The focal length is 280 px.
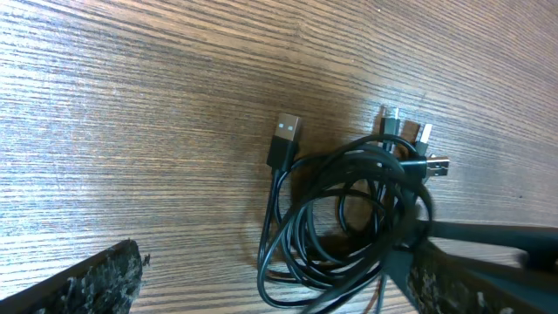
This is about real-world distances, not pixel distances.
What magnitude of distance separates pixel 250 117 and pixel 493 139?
21.9 cm

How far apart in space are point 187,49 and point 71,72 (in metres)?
0.047

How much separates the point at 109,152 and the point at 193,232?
0.056 m

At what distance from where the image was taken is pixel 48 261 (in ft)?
0.400

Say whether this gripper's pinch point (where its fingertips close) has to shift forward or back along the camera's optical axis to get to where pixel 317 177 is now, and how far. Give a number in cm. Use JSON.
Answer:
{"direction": "forward", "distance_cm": 6.4}

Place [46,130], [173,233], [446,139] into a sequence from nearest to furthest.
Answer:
[46,130] < [173,233] < [446,139]

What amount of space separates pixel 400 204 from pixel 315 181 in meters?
0.058

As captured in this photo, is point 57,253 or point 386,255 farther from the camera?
point 386,255

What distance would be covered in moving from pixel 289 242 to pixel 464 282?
0.335 ft

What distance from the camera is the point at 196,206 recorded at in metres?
0.144

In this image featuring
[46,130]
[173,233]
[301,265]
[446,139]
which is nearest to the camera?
[46,130]

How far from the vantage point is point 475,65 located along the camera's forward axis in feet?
0.682

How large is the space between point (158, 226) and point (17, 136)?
0.066 m

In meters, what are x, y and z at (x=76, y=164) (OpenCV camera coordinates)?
(-0.086, 0.003, 0.118)

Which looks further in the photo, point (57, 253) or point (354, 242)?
point (354, 242)

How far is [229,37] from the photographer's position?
132mm

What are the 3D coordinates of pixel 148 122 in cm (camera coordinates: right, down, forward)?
(-5.9, -1.6, 12.6)

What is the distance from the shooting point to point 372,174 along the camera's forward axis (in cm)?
15.4

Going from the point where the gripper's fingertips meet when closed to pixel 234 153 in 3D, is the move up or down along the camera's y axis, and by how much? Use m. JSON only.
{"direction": "up", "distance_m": 0.036}

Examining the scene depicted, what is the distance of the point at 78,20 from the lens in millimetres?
108

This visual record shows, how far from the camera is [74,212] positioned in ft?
0.400

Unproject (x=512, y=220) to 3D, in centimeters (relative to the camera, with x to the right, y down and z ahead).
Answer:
(23.5, 6.3, 28.2)

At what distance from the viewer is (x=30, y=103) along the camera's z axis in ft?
0.352

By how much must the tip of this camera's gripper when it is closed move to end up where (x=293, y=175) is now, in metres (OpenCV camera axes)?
(0.009, -0.023, 0.068)

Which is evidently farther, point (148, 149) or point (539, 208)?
point (539, 208)

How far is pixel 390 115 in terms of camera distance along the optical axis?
184mm

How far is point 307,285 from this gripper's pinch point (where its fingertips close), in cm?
8.9
